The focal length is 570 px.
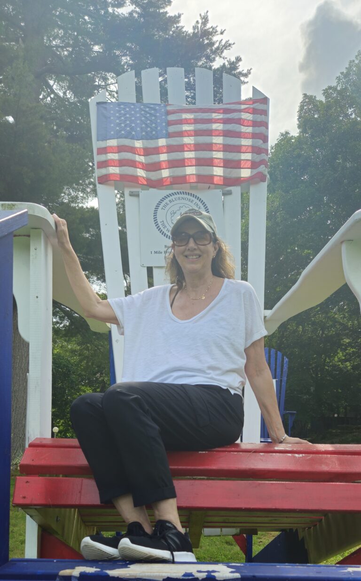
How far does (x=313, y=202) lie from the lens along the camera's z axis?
13.1 metres

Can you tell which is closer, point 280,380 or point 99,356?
point 280,380

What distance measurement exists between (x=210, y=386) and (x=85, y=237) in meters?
6.98

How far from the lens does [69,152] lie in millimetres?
7957

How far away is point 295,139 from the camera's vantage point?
1397 centimetres

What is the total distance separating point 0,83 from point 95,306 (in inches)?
279

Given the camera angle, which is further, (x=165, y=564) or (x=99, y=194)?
(x=99, y=194)

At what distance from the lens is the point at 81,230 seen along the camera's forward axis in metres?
7.90

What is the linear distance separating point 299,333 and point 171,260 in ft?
38.8

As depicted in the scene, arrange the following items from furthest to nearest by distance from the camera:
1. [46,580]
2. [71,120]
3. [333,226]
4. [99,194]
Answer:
[333,226]
[71,120]
[99,194]
[46,580]

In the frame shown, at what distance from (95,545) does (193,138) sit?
260 cm

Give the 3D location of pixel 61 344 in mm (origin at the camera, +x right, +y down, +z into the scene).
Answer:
(-3213, 1457, 15398)

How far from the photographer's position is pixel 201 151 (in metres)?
3.27

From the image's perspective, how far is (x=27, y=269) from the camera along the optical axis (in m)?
1.77

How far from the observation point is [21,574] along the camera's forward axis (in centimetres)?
104

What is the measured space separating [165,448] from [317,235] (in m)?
12.0

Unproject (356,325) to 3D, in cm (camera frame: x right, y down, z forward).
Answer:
(391, 77, 1262)

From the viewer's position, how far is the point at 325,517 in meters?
1.78

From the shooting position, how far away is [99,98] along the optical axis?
10.7 feet

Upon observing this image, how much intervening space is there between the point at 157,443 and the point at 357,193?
475 inches

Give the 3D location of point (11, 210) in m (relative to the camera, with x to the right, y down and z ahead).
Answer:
(-0.41, -0.19, 1.37)

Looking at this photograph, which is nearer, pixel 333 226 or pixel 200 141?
pixel 200 141

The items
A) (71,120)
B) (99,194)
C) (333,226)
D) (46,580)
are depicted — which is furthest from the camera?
(333,226)
